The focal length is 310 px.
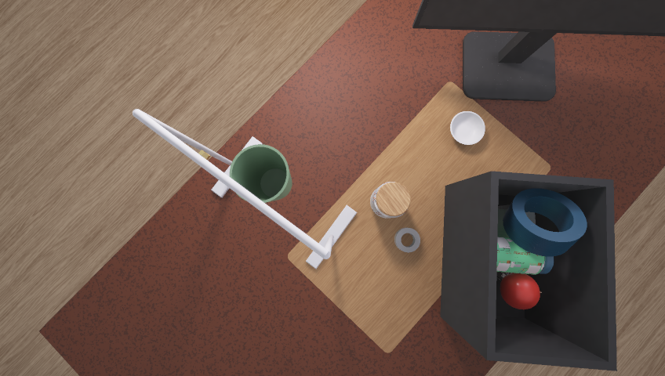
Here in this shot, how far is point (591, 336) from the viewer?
0.517m

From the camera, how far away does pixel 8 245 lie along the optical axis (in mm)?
1371

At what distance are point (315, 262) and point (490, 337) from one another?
1.206 ft

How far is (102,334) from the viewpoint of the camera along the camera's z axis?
0.711 m

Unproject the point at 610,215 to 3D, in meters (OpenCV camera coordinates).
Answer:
(0.452, 0.045, 0.506)

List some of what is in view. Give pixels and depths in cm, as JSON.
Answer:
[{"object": "jar", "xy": [390, 200], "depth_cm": 63.2}, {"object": "cup", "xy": [262, 172], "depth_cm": 46.2}]

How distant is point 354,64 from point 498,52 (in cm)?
35.1

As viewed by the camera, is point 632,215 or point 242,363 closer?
point 242,363

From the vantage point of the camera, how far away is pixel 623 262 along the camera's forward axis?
1328 mm

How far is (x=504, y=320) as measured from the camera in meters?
0.666

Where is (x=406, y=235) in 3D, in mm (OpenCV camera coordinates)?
(173, 111, 724)

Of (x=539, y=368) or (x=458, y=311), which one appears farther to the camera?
(x=539, y=368)

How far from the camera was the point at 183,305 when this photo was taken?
28.16 inches

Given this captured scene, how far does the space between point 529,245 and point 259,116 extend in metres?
0.626

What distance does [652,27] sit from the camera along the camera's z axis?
58.4 centimetres

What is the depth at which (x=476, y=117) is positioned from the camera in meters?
0.730

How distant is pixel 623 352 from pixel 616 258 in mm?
381

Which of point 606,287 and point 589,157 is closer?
point 606,287
